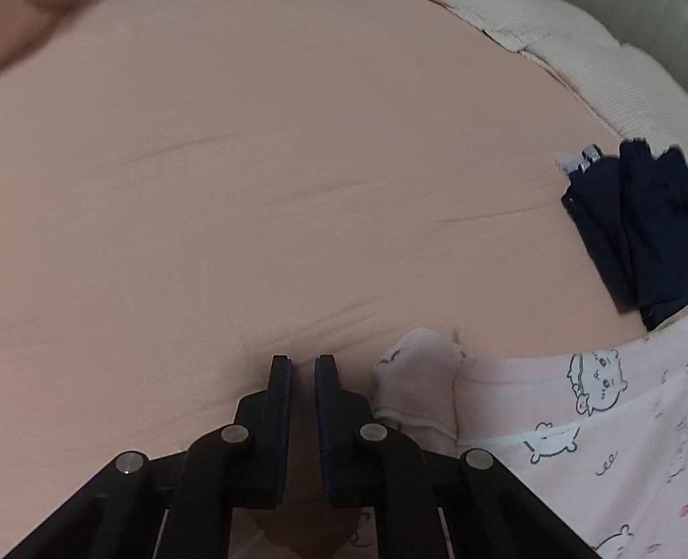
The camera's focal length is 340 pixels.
I need the actual distance from the point at x=263, y=464 to the point at x=208, y=162, not the on-screen one. Use cm. Roughly is fine.
16 cm
How much distance separates the camera from the peach bed sheet at pixel x=252, y=159, in cm? Roughly is fine.
18 cm
How much distance separates the camera from the point at x=157, y=225, in cm? Roughly is fine.
15 cm
